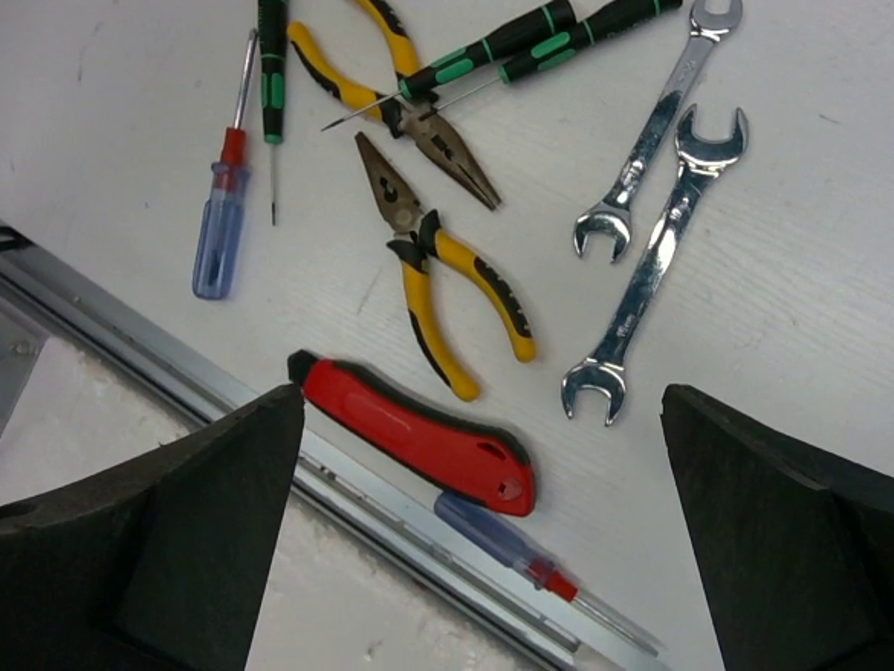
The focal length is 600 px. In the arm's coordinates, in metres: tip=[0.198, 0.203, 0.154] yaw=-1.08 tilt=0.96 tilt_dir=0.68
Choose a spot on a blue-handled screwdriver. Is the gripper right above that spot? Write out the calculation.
Blue-handled screwdriver: at (229, 175)
Spot straight below the gripper: (569, 381)
Offset right in the picture ≈ -0.195 m
Offset up in the picture ≈ 0.123 m
Picture right, in the arm's axes = (cos(yaw), sin(yaw)) = (cos(-1.08), sin(-1.08)) = (0.471, -0.882)
Picture up, in the arm's axes = (-sin(yaw), cos(yaw)) = (0.882, 0.471)
Move = offset right × picture right + offset up × picture up = -0.195 × (0.471, -0.882) + 0.123 × (0.882, 0.471) = (0.017, 0.230) m
Target = tip + move = (0.198, 0.203) + (0.017, 0.230) = (0.215, 0.433) m
Length of the move = √(0.017² + 0.230²) = 0.231 m
Lined up (within 0.02 m)? 0.231 ≥ 0.02, so no
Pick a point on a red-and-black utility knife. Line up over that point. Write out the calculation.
Red-and-black utility knife: at (474, 460)
Spot straight below the gripper: (569, 381)
Offset right in the picture ≈ -0.046 m
Offset up in the picture ≈ -0.038 m
Picture right, in the arm's axes = (cos(yaw), sin(yaw)) = (cos(-1.08), sin(-1.08)) = (0.471, -0.882)
Picture up, in the arm's axes = (-sin(yaw), cos(yaw)) = (0.882, 0.471)
Move = offset right × picture right + offset up × picture up = -0.046 × (0.471, -0.882) + (-0.038) × (0.882, 0.471) = (-0.055, 0.023) m
Target = tip + move = (0.198, 0.203) + (-0.055, 0.023) = (0.143, 0.226) m
Length of the move = √((-0.055)² + 0.023²) = 0.060 m
Lined up before the move (within 0.02 m)? 0.060 ≥ 0.02, so no
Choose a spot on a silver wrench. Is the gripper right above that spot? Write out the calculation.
Silver wrench: at (709, 28)
Spot straight below the gripper: (569, 381)
Offset right in the picture ≈ 0.076 m
Offset up in the picture ≈ 0.177 m
Picture right, in the arm's axes = (cos(yaw), sin(yaw)) = (cos(-1.08), sin(-1.08)) = (0.471, -0.882)
Picture up, in the arm's axes = (-sin(yaw), cos(yaw)) = (0.882, 0.471)
Move = offset right × picture right + offset up × picture up = 0.076 × (0.471, -0.882) + 0.177 × (0.882, 0.471) = (0.192, 0.016) m
Target = tip + move = (0.198, 0.203) + (0.192, 0.016) = (0.390, 0.219) m
Length of the move = √(0.192² + 0.016²) = 0.193 m
Lined up (within 0.02 m)? 0.193 ≥ 0.02, so no
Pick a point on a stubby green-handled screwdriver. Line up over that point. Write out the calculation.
Stubby green-handled screwdriver: at (274, 6)
Spot straight below the gripper: (569, 381)
Offset right in the picture ≈ -0.166 m
Offset up in the picture ≈ 0.220 m
Picture right, in the arm's axes = (cos(yaw), sin(yaw)) = (cos(-1.08), sin(-1.08)) = (0.471, -0.882)
Picture up, in the arm's axes = (-sin(yaw), cos(yaw)) = (0.882, 0.471)
Move = offset right × picture right + offset up × picture up = -0.166 × (0.471, -0.882) + 0.220 × (0.882, 0.471) = (0.116, 0.250) m
Target = tip + move = (0.198, 0.203) + (0.116, 0.250) = (0.314, 0.453) m
Length of the move = √(0.116² + 0.250²) = 0.276 m
Lined up before the move (within 0.02 m)? 0.276 ≥ 0.02, so no
